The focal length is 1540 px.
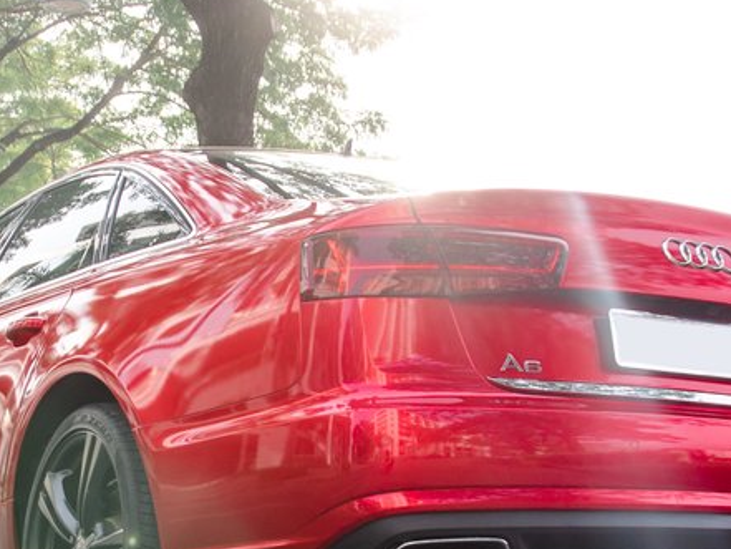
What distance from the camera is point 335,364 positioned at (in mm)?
3306

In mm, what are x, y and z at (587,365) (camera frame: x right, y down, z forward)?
(482, 201, 3446)

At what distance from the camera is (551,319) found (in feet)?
11.3

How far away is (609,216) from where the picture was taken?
11.9 ft

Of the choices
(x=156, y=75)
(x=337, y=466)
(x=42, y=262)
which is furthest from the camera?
(x=156, y=75)

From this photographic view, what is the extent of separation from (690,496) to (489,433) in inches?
19.5

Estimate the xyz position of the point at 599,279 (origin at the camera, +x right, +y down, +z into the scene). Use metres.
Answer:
(0.52, 0.01, 3.54)

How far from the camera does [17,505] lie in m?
4.35

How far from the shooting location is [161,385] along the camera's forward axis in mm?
3744

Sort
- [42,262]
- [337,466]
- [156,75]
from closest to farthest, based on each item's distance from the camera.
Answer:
[337,466] → [42,262] → [156,75]

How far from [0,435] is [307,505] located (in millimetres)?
1521

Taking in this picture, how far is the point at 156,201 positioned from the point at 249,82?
7.39 meters

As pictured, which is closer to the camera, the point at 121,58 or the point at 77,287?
the point at 77,287

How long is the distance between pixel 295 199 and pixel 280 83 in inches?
641

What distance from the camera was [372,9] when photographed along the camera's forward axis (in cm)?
1888

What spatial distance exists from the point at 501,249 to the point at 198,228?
924mm

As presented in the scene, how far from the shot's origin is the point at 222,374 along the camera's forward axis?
3566mm

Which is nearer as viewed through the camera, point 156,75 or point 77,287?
point 77,287

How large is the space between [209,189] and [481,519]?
4.47 feet

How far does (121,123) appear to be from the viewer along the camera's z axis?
22.1m

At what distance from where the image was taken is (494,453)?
3.29 meters

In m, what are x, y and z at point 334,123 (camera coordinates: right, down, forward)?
(-0.44, -2.01, 20.96)

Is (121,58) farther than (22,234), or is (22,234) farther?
(121,58)
